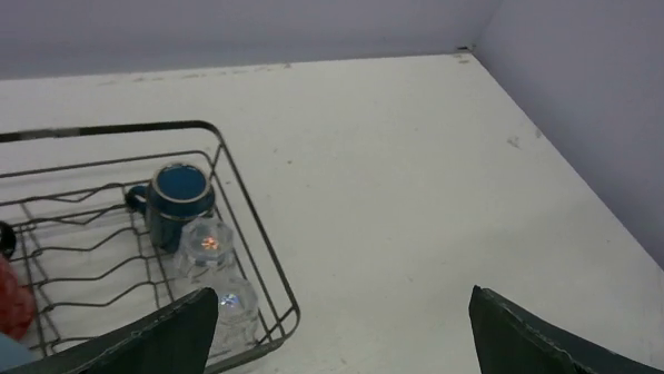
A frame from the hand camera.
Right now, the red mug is 337 millimeters from the gripper tips.
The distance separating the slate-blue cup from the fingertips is 303 millimeters.
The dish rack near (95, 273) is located 388 millimeters from the end effector's fingertips.
